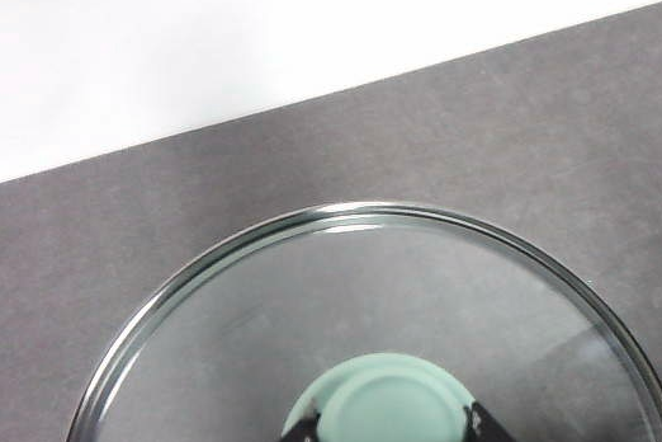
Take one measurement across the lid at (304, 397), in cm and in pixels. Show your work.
Actual size ≈ 14.8 cm
Opposite edges: (80, 406), (658, 384)
Apparent size = sqrt((658 - 80)^2 + (406 - 384)^2) = 578 px
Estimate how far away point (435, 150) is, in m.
0.490
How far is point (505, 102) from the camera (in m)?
0.520
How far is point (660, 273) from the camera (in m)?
0.453
